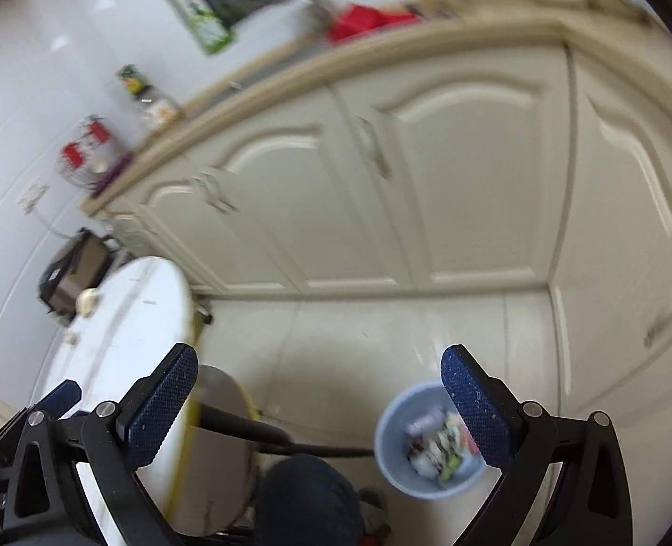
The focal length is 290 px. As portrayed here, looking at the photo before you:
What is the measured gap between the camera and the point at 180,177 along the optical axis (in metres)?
0.690

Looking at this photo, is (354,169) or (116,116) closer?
(354,169)

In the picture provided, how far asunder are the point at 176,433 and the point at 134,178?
836 millimetres

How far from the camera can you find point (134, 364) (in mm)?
261

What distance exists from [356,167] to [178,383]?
21.93 inches

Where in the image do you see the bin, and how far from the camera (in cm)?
[429,437], 64.0 cm

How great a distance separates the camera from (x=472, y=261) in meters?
0.734

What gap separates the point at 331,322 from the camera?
3.443 ft

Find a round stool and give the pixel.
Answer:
[216,473]

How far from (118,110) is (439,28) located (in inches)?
52.85

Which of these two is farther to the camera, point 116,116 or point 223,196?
point 116,116

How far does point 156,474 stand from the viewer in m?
0.164

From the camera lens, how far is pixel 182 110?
3.460 ft

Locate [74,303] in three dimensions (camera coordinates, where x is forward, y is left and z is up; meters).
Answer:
(0.732, 0.935, -0.122)

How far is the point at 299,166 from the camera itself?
1.962ft

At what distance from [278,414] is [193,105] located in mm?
1334

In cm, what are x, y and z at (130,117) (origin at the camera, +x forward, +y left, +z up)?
(95.1, 93.3, 71.3)

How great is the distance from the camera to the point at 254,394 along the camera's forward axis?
99.5 centimetres

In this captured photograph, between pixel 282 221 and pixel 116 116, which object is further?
pixel 116 116
